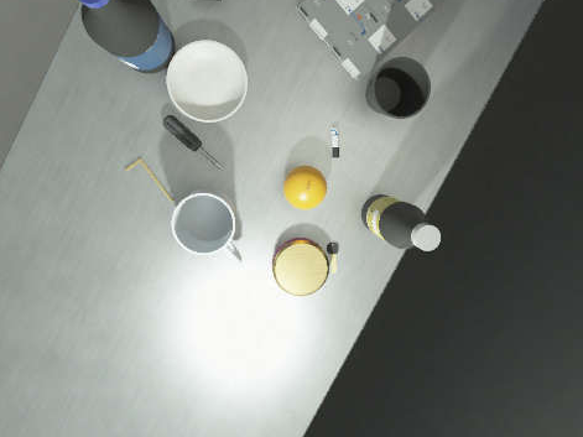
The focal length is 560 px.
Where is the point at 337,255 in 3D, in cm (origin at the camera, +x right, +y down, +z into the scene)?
(7.1, 5.8, 86.0)

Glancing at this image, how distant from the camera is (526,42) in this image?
1.640 metres

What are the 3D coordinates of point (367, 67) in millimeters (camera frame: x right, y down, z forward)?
(110, -218, 810)

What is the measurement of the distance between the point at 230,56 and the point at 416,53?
0.274m

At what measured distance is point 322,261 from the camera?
82.3 cm

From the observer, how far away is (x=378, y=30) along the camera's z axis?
805 millimetres

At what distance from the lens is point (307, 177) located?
78.5 centimetres

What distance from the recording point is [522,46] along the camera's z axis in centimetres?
165.3

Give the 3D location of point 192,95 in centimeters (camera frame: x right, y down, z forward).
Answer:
(-14.0, -17.4, 80.9)

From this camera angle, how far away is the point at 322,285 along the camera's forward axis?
0.831m

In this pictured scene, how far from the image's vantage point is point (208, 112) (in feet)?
2.652

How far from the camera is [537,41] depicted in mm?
1566

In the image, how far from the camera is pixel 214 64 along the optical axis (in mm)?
806
